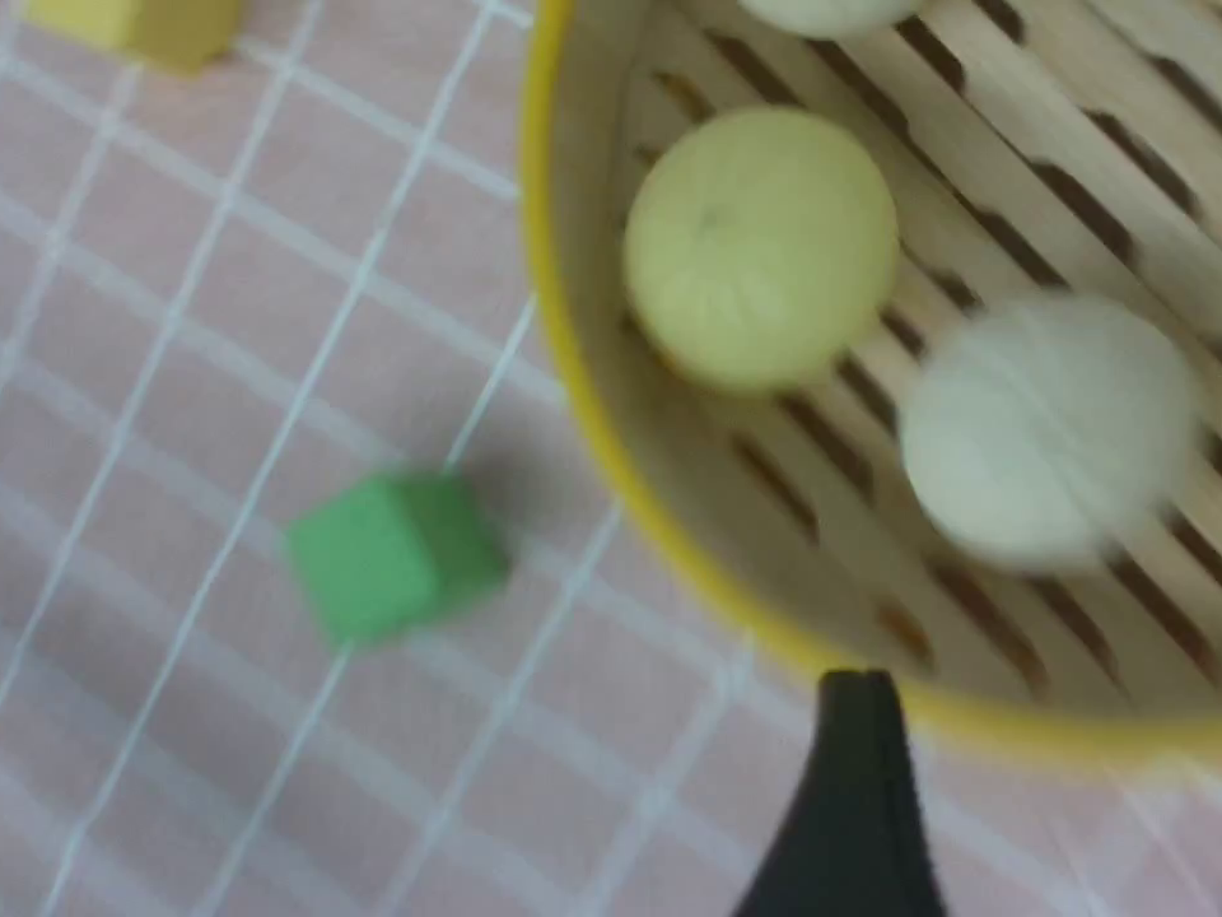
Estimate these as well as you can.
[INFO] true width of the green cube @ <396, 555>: 5 centimetres
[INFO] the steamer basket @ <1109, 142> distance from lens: 22 centimetres
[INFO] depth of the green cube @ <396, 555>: 27 centimetres
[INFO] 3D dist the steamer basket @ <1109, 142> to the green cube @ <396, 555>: 18 centimetres
